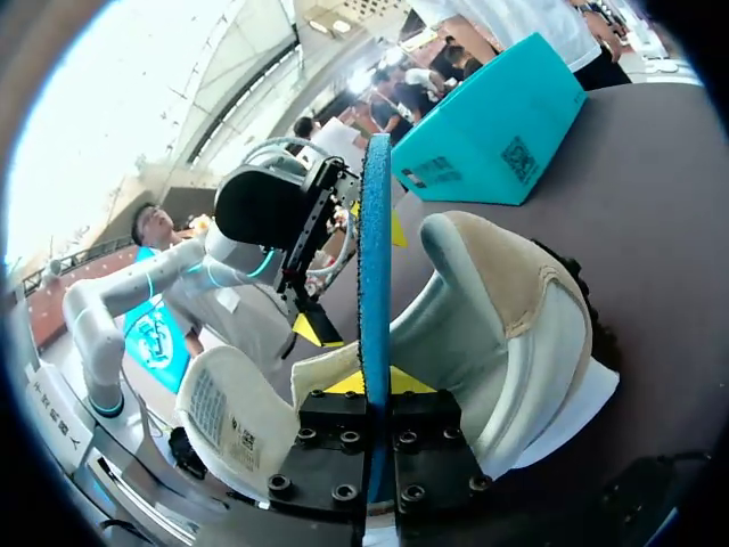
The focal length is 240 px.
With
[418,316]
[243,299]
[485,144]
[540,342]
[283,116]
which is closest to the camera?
[540,342]

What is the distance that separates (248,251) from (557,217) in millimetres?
396

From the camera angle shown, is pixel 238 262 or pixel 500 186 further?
pixel 238 262

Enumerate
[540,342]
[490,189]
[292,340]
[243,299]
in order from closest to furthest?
[540,342] → [490,189] → [292,340] → [243,299]

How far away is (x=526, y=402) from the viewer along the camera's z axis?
0.061m

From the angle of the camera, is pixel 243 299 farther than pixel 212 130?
No

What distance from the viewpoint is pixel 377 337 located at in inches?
2.89

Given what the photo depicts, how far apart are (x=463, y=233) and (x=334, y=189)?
0.429ft

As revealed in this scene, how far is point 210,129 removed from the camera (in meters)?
3.679

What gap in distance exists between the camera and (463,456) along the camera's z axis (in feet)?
0.176

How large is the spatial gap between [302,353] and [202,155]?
635.2cm

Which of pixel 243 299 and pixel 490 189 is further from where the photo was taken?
pixel 243 299

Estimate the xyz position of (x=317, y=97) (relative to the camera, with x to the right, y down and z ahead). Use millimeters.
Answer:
(-1728, -4927, 4911)

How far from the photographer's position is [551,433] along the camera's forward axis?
7.1 centimetres

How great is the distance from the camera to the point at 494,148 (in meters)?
0.205

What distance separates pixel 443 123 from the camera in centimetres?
20.4

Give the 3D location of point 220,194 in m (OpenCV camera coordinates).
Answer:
(-0.132, -0.071, 0.155)

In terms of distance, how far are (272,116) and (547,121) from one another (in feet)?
21.949

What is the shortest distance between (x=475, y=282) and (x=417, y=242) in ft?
1.188

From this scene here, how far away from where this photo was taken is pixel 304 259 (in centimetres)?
21.6

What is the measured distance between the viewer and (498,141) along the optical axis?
203 millimetres

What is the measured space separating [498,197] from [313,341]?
261 mm

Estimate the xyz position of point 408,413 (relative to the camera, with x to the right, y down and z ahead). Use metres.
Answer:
(0.009, 0.043, 0.070)
